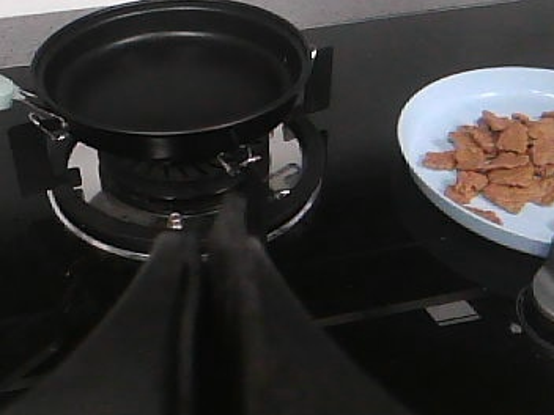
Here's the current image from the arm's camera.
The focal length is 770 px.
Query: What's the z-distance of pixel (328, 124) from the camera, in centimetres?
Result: The camera is 54.6 centimetres from pixel (328, 124).
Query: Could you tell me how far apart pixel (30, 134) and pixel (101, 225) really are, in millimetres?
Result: About 66 millimetres.
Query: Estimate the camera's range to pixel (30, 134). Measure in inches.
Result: Somewhere near 16.8 inches.
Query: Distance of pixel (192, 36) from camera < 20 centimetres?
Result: No
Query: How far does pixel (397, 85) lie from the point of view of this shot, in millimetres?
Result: Estimated at 589 millimetres.
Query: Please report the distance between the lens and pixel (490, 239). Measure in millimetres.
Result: Maybe 451 millimetres.
